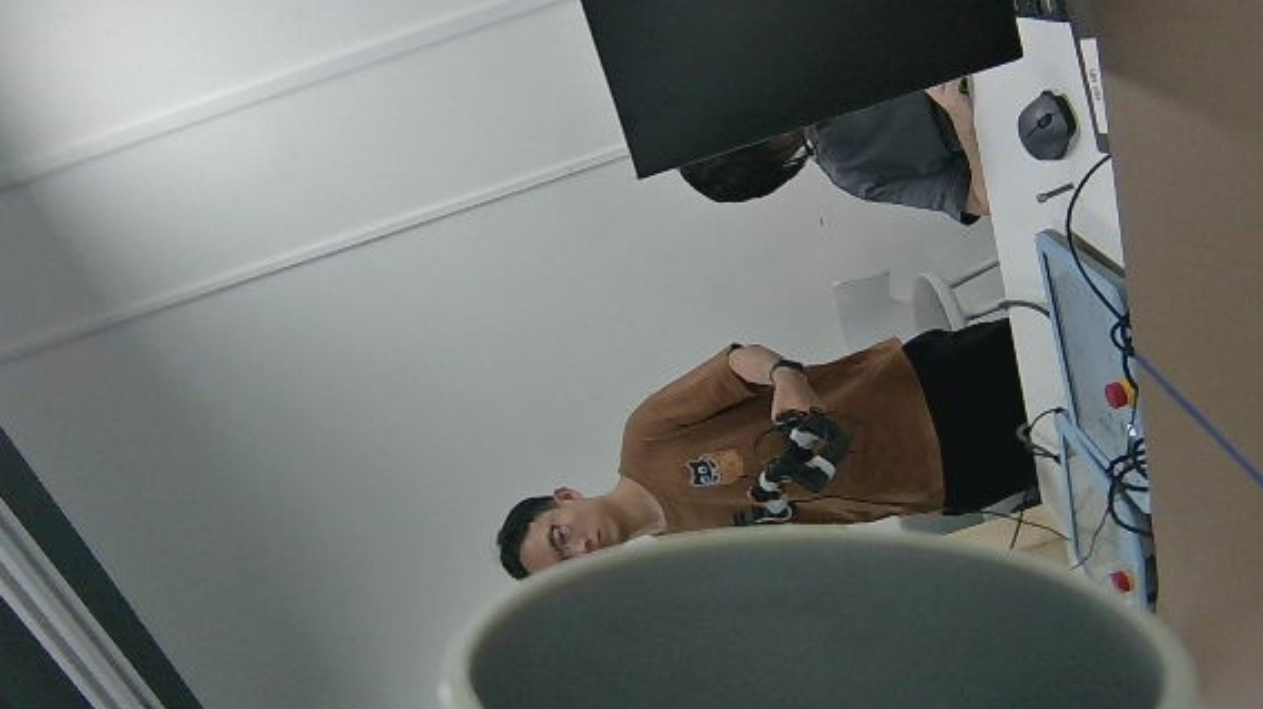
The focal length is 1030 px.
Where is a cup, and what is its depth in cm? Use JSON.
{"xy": [739, 694], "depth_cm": 15.9}
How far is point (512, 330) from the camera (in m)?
2.877
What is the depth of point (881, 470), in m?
2.093
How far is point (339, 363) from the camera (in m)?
2.858
